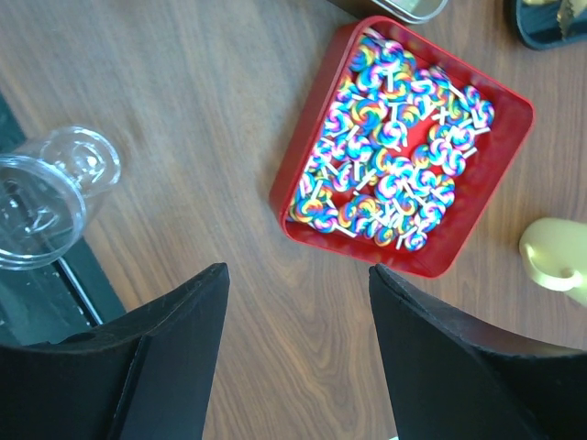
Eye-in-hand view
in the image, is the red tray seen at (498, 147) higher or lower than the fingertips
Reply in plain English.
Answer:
In the image, the red tray seen at (498, 147) appears higher than the fingertips.
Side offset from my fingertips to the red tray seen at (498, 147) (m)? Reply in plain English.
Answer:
The horizontal offset in the image from the tool tip to the red tray seen at (498, 147) is 0.191 m right.
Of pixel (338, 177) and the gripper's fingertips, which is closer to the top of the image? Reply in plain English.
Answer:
Pixel (338, 177) is nearer the top of the image than the gripper's fingertips.
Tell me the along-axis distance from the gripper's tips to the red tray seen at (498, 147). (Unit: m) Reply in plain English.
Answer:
The approach-axis offset between the TCP and the red tray seen at (498, 147) is 0.197 m.
